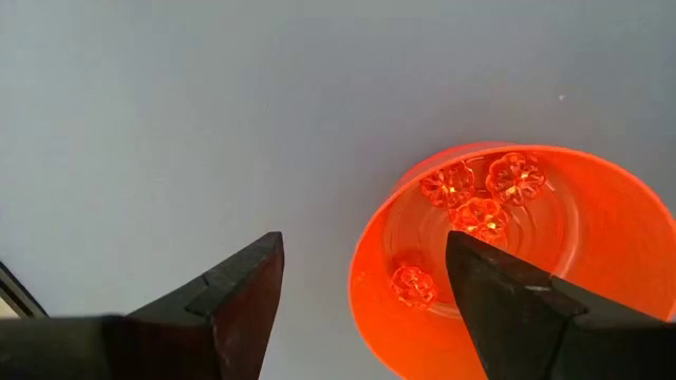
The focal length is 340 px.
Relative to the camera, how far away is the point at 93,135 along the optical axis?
18.6 cm

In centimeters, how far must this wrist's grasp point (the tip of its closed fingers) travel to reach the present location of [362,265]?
3.7

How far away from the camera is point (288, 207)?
18.3 cm

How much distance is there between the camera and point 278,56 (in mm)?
155

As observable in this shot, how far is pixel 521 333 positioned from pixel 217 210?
6.30 inches

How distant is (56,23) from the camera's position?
0.543 feet

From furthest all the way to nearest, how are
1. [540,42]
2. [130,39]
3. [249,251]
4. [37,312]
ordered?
1. [37,312]
2. [130,39]
3. [540,42]
4. [249,251]

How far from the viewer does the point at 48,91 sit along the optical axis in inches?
7.07

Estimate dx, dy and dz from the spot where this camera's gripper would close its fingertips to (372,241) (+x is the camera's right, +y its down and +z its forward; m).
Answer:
(0.007, 0.007, 0.055)

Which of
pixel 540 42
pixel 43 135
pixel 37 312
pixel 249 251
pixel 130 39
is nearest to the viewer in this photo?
pixel 249 251

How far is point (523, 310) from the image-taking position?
7.1cm

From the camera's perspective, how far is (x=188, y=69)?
16.4cm

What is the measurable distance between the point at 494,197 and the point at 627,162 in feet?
0.190

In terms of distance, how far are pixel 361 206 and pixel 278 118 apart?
60 mm

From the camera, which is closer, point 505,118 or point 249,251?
point 249,251

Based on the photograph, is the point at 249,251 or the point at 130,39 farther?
the point at 130,39

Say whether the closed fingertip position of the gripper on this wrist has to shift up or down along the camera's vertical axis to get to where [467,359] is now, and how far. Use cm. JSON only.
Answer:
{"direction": "down", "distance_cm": 6.5}

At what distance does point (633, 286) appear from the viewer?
0.133 metres

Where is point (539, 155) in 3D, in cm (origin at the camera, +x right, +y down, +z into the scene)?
(8.4, -1.3, 14.1)

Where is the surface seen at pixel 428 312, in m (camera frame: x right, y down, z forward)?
(0.049, 0.066, 0.181)

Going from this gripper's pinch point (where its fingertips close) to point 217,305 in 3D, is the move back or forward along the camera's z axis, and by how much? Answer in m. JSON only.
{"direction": "back", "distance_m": 0.049}

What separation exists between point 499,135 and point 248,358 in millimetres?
136

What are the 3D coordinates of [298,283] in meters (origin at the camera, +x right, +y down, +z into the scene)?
(-0.022, 0.056, 0.201)

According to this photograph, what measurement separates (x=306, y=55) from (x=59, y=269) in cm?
22.1

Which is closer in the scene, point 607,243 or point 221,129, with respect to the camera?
point 607,243

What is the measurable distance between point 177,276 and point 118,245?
1.63 inches

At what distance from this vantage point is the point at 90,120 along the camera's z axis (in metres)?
0.182
